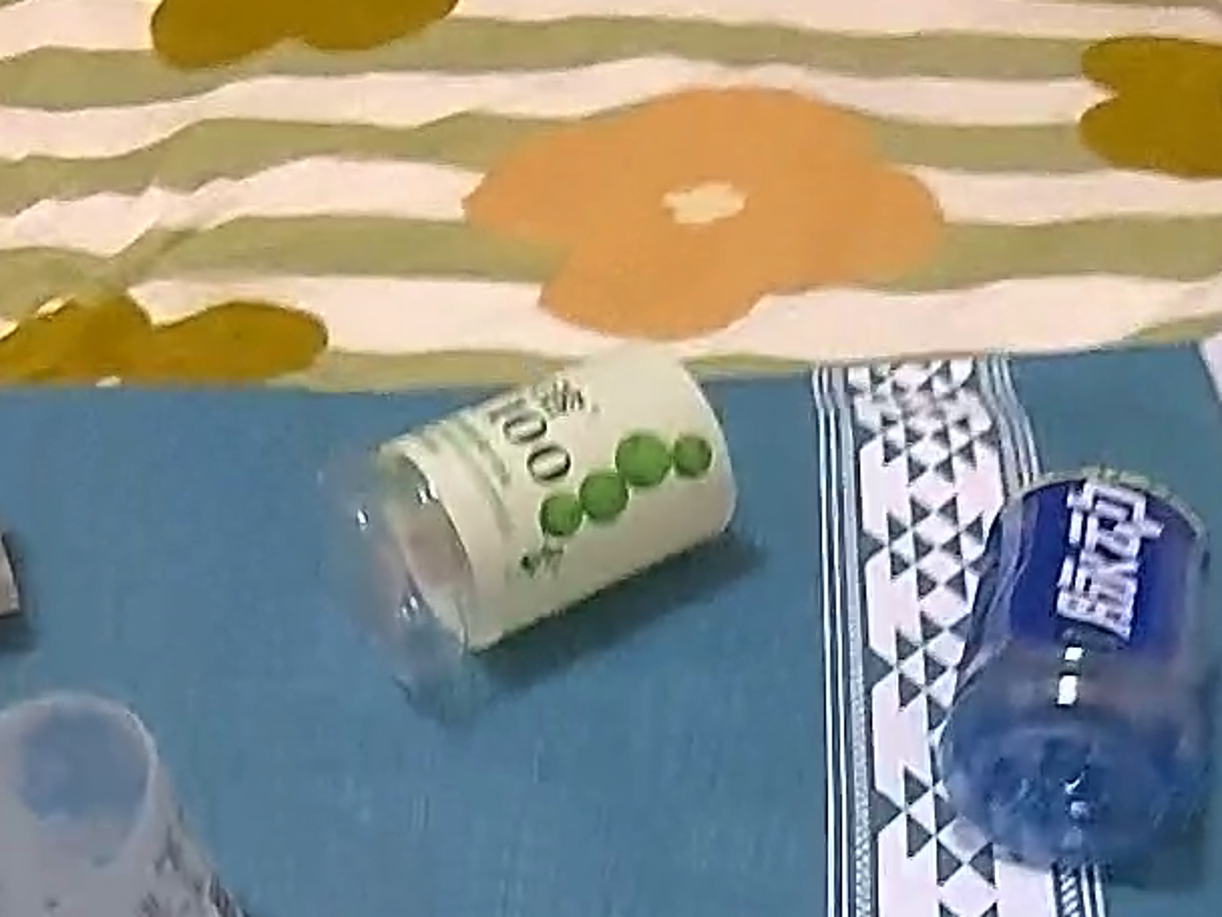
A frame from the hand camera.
Q: Which way would a fan aimed from the green cup at x=543, y=525 at the blue cup at x=1090, y=666 push the air, right or left as seen by the camera?
A: right
Q: With pixel x increasing to the right, is the blue cup at x=1090, y=666's x-coordinate minus the image centre's x negative or positive?
A: positive
